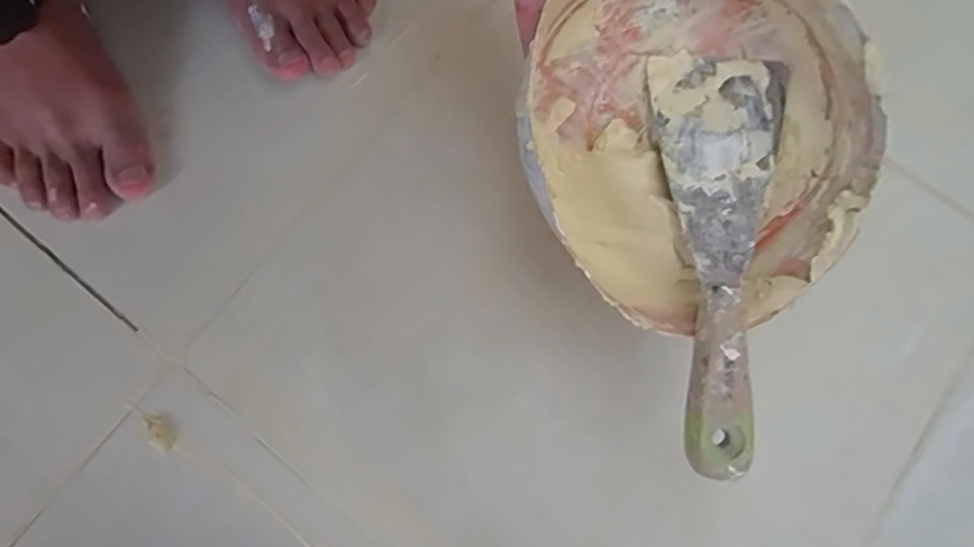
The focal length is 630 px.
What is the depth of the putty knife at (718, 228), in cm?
30.5
